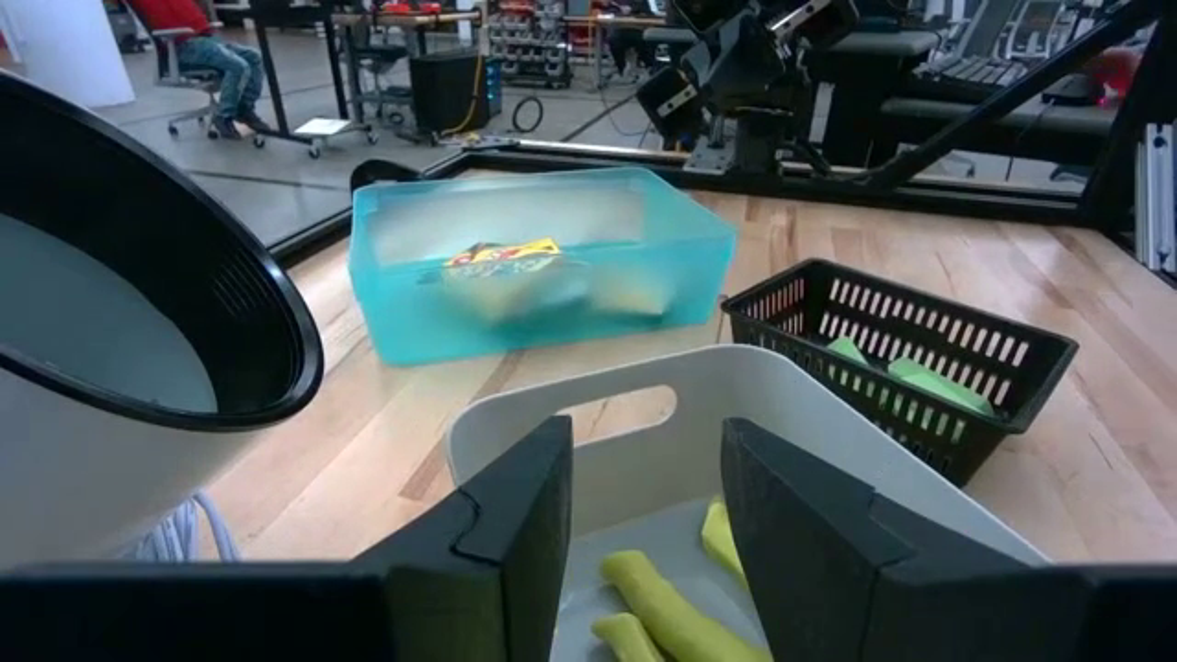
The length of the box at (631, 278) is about 0.27 m.
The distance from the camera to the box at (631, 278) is 0.44 m.
